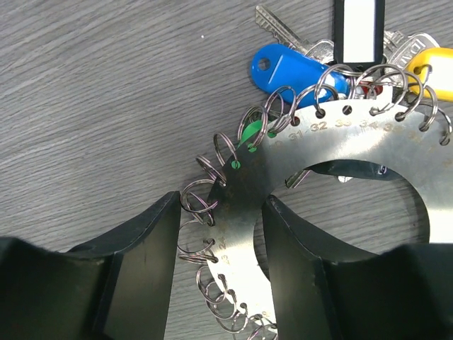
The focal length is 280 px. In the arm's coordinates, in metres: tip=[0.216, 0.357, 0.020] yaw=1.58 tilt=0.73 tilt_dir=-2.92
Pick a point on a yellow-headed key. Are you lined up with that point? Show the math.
Yellow-headed key: at (437, 57)
Where the gripper would land if it went straight down: (222, 203)
Offset right in the image: about 0.098 m
Offset up in the image: about 0.073 m
Image right, in the arm's axes = (cos(yaw), sin(yaw)) = (cos(1.58), sin(1.58)) = (-0.009, 1.000)
Image up, in the arm's axes = (-sin(yaw), cos(yaw)) = (-1.000, -0.009)
Move = offset right * image right + offset up * image up = 0.098 * (-0.009, 1.000) + 0.073 * (-1.000, -0.009) = (-0.074, 0.097) m
Target = tip + move = (0.216, 0.357) + (-0.074, 0.097) = (0.142, 0.454) m
Distance to move = sqrt((-0.074)^2 + 0.097^2) = 0.122 m
Lined up (within 0.02 m)? 0.122 >= 0.02, so no
